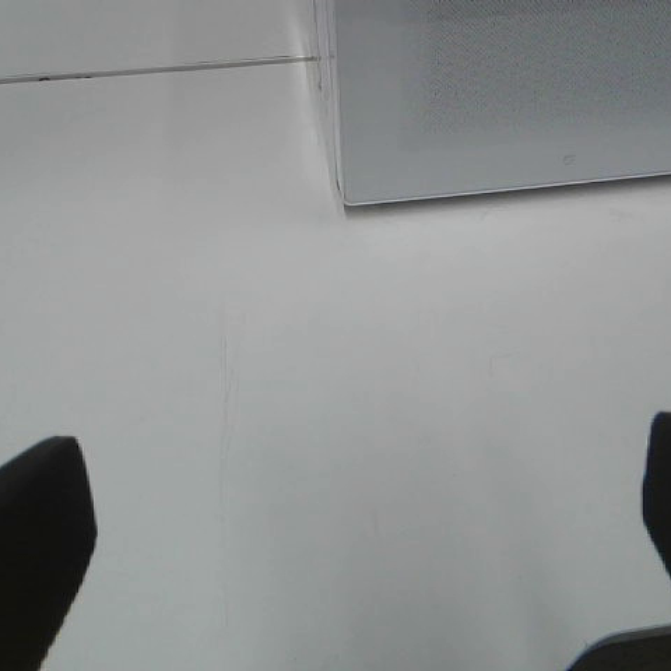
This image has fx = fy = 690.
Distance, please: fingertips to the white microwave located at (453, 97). 373 millimetres.
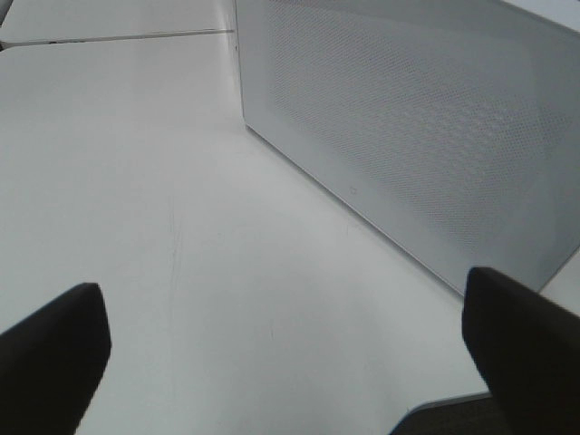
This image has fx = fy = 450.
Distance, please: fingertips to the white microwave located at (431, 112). 238 millimetres.
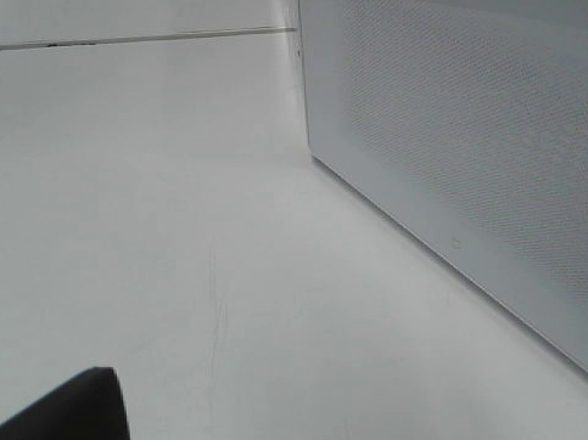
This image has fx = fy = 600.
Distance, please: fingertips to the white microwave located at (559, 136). 239 millimetres.
